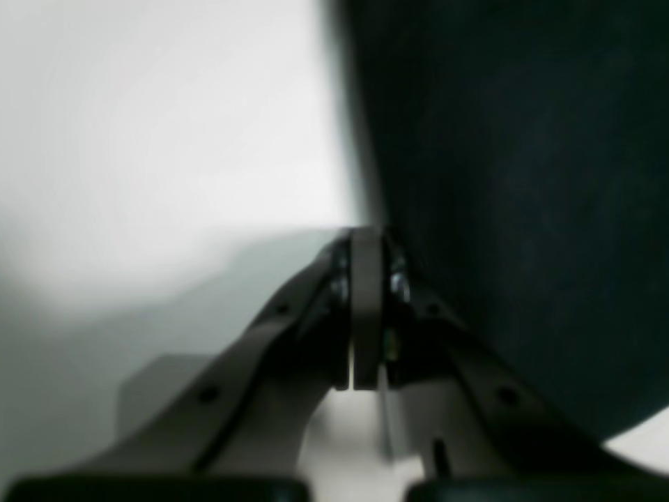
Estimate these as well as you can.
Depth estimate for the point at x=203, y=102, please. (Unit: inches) The camera is 5.5 in from the point at x=203, y=102.
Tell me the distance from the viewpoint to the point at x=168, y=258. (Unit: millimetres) I'd estimate 139 mm.
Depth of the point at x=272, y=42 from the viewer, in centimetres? It's roughly 13.8 cm from the lens.
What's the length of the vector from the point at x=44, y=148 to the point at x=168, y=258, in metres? About 0.056 m apart.
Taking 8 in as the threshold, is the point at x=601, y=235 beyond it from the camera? nope
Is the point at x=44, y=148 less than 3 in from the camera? nope
